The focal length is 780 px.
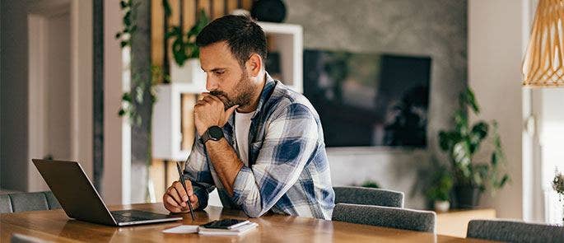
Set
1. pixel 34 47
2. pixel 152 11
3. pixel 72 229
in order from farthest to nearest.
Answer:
pixel 34 47 → pixel 152 11 → pixel 72 229

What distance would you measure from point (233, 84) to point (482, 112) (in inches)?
181

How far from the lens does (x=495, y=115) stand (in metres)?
6.61

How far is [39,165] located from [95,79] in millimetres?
2673

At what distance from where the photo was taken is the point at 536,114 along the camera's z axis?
20.8 ft

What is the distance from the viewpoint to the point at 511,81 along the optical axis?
648cm

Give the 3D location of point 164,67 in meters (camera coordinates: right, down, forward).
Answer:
(-0.76, -0.35, 5.03)

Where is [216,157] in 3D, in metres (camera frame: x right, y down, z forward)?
(-0.20, 0.11, 2.42)

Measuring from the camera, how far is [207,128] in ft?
8.23

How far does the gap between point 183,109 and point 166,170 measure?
1.36 ft

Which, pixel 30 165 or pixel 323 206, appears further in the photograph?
pixel 30 165

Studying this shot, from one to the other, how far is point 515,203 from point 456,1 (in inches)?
72.9

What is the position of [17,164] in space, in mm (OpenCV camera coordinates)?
(-2283, 370, 6723)

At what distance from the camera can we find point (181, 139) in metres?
4.98

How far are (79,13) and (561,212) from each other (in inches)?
148

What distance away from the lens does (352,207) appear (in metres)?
2.25

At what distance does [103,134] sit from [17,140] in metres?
2.05

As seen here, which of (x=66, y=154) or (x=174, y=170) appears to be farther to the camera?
(x=66, y=154)

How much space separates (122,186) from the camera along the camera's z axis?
188 inches

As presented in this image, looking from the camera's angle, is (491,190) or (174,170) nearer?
(174,170)

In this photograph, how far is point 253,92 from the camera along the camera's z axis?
2598mm

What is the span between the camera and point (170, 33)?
16.0 ft

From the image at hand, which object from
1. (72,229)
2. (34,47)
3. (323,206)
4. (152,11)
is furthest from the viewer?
(34,47)
